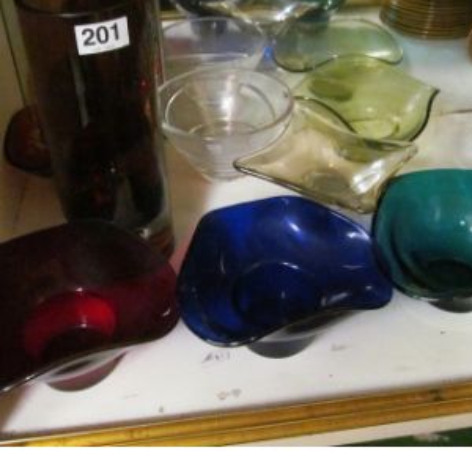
Q: Please tell me the depth of the cylindrical glass vase as seen from the camera.
(a) 37.7 centimetres (b) 63.7 centimetres
A: b
Q: How far from the camera would you say the teal glass bowl at [469, 236] is?
(a) 73.1 centimetres (b) 235.0 centimetres (c) 131.0 centimetres (d) 421.3 centimetres
A: a
Q: Determine the distance from the pale green glass bowl at [328, 159] to the cobalt blue glass bowl at [276, 274].
(a) 10.7 centimetres (b) 15.0 centimetres (c) 5.5 centimetres (d) 7.7 centimetres
A: b
Q: For this photo, is the red glass bowl at [54, 309] or the pale green glass bowl at [328, 159] closer to the camera?
(a) the pale green glass bowl (b) the red glass bowl
A: b
Q: How far apart are the red glass bowl at [54, 309] and the spot at [312, 370] in real space, point to point?
(a) 13.7 centimetres (b) 28.7 centimetres (c) 19.9 centimetres (d) 41.5 centimetres
A: c
Q: How far away does the small clear glass bowl at [222, 115] sit from the point where this was shot?
(a) 125.2 centimetres (b) 86.2 centimetres (c) 59.3 centimetres (d) 182.0 centimetres
A: b
